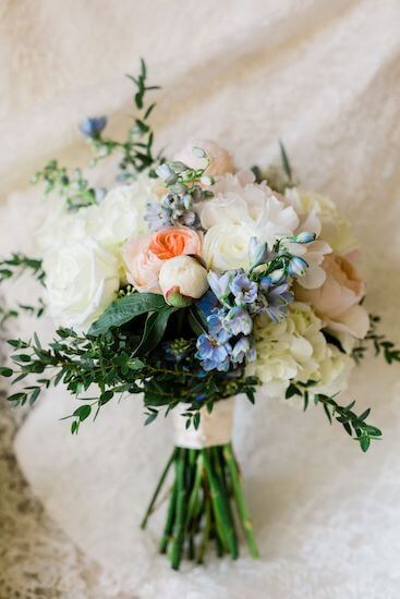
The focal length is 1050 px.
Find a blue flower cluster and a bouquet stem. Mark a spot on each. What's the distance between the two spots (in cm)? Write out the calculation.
Blue flower cluster: pixel (246, 303), depth: about 76.8 cm
Bouquet stem: pixel (203, 504), depth: about 97.2 cm
Gap in the image plane: about 19.1 cm
Depth gap = 97.2 - 76.8 = 20.4 cm
Distance = sqrt(gap in the image plane^2 + depth gap^2) = sqrt(19.1^2 + 20.4^2) = 27.9 cm
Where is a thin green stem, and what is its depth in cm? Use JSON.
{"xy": [179, 511], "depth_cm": 95.2}
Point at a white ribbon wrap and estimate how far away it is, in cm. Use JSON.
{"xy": [207, 426], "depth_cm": 92.8}
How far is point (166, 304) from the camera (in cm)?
80.8
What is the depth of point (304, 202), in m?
0.888
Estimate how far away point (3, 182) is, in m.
1.034
